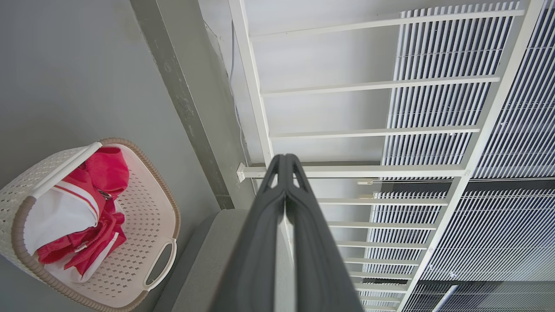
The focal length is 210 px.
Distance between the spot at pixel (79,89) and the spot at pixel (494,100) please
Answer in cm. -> ~114.7 centimeters
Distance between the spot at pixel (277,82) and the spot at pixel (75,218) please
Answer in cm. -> ~85.3 centimeters
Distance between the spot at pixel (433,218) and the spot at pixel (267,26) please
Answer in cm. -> ~116.5 centimeters
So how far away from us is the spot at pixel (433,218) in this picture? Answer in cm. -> ~101.2 centimeters
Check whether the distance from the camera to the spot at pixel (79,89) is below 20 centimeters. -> No
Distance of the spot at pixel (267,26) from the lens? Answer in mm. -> ~828 millimeters
